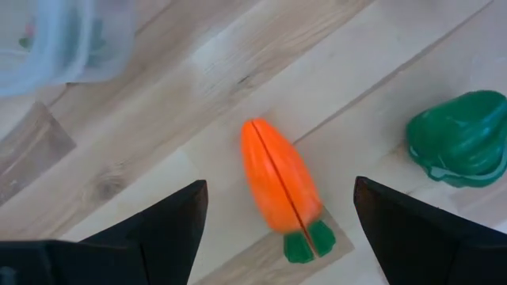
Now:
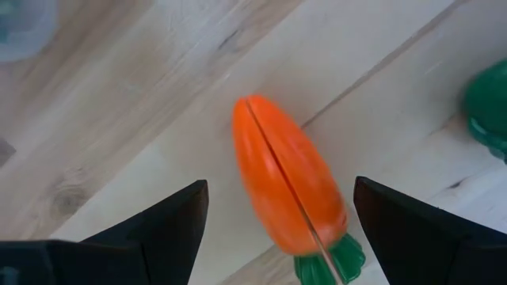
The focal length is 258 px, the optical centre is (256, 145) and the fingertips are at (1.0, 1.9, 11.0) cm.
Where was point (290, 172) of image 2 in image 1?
[284, 175]
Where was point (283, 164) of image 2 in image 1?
[279, 169]
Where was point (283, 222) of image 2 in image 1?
[277, 209]
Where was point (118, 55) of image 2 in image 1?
[165, 83]
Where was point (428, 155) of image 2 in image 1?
[382, 172]
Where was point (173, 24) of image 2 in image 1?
[207, 66]
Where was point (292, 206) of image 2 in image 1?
[284, 198]
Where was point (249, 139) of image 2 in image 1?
[254, 150]
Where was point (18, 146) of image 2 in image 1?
[79, 142]
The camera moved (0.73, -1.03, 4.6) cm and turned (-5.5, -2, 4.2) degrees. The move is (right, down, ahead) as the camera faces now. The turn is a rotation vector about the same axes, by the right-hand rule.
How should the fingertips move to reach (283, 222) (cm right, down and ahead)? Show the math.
Same point in image 1: (277, 209)
Lens distortion: small
Without the rotation = (277, 209) rotated by (5.5, 2, -4.2) degrees = (289, 181)
Disparity in y = 181 - 222 = -41 px
Pixels from centre = 181 - 145 = 36 px
Depth = (focal length * move down - pixels from centre * move ahead) / disparity = (258 * (-1.03) - 36 * 4.6) / (-41) = (-265.74 - 165.6) / (-41) = -431.34 / (-41) = 10.5 cm
Right of the camera = (x - centre x) * depth / focal length = (283 - 256) * 10.5 / 258 = 1.1 cm
Down from the camera = (y - centre y) * depth / focal length = (222 - 145) * 10.5 / 258 = 3.1 cm
Offset = (right, down, depth) - fingertips = (1.1, 3.1, 10.5) - (1.0, 1.9, 11.0) = (0.1, 1.2, -0.5) cm
Between the fingers? maybe
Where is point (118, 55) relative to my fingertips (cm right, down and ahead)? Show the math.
Same point in image 1: (165, 83)
Lens distortion: small
Without the rotation = (165, 83) rotated by (5.5, 2, -4.2) degrees = (167, 64)
Disparity in x = 167 - 118 = 49 px
Pixels from centre = 167 - 256 = -89 px
Depth = (focal length * move right - pixels from centre * move ahead) / disparity = (258 * 0.73 - (-89) * 4.6) / 49 = (188.34 - (-409.4)) / 49 = 597.74 / 49 = 12.2 cm
Right of the camera = (x - centre x) * depth / focal length = (118 - 256) * 12.2 / 258 = -6.5 cm
Down from the camera = (y - centre y) * depth / focal length = (55 - 145) * 12.2 / 258 = -4.3 cm
Offset = (right, down, depth) - fingertips = (-6.5, -4.3, 12.2) - (1.0, 1.9, 11.0) = (-7.5, -6.2, 1.2) cm
Between the fingers? no
